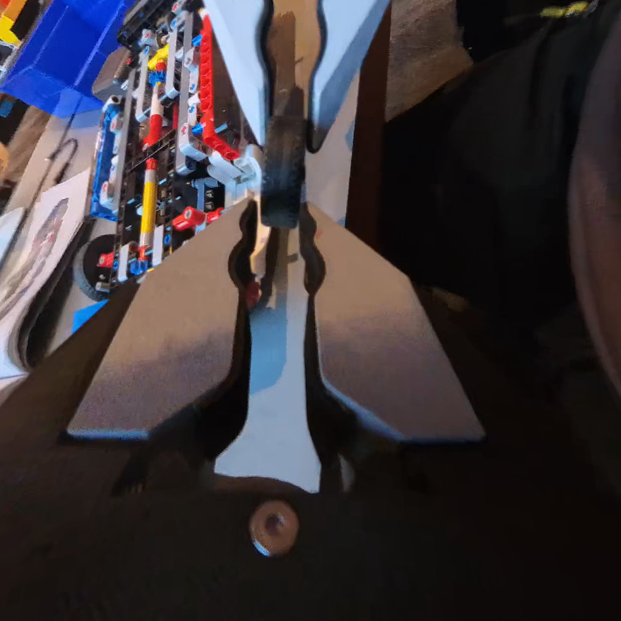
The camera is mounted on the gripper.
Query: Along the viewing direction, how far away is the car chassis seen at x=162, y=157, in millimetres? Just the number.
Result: 210
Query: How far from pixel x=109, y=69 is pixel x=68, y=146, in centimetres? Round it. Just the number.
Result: 25
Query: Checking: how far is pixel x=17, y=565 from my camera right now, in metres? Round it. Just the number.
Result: 0.05
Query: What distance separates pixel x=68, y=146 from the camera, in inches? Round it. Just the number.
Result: 23
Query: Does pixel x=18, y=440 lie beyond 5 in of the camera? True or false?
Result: False
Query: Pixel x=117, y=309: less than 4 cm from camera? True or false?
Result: False
